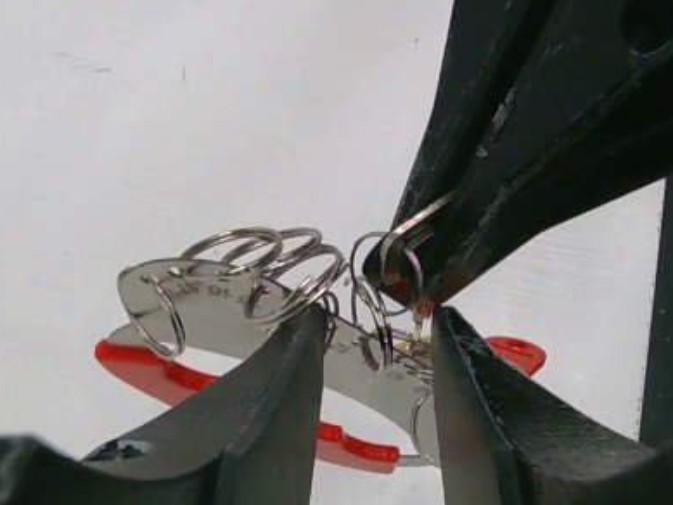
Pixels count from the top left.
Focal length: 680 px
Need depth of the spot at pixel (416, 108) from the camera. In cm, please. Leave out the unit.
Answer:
45.7
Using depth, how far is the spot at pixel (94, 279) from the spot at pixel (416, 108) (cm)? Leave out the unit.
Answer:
23.6
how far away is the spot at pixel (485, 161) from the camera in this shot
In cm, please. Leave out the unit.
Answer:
11.9
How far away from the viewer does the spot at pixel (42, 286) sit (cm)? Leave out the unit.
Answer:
43.7
